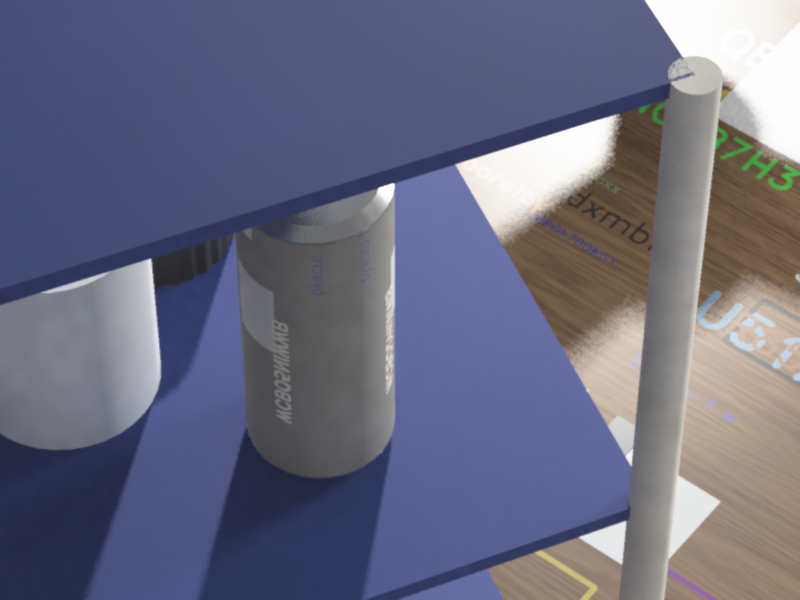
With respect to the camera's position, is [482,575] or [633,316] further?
[633,316]

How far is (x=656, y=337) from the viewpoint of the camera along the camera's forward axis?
102.6 centimetres

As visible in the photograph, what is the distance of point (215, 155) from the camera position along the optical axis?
921 mm

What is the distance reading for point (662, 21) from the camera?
1574mm

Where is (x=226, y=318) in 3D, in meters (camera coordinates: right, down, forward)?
(-0.064, 0.007, 1.160)

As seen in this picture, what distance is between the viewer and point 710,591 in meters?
1.350

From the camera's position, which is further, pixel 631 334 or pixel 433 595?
pixel 631 334

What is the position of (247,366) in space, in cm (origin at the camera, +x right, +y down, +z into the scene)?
(-5.3, 2.3, 108.5)

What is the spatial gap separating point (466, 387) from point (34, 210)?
10.72 inches

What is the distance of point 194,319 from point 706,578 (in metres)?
0.307

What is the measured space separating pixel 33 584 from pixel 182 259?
0.479ft

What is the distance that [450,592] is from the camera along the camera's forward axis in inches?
52.81

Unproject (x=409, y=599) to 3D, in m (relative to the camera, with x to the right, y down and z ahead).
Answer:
(0.004, 0.128, 1.339)

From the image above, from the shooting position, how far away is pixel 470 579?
134.6cm

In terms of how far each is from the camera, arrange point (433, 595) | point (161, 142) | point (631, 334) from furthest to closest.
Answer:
point (631, 334)
point (433, 595)
point (161, 142)

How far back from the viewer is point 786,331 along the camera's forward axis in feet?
4.737

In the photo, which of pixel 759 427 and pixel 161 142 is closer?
pixel 161 142

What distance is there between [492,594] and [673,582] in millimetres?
80

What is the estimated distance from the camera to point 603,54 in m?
0.948

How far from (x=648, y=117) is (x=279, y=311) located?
20.62 inches

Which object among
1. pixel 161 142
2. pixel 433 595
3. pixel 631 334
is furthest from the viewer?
pixel 631 334

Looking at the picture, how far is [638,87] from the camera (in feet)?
3.080

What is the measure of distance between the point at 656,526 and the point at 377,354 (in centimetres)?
12.0
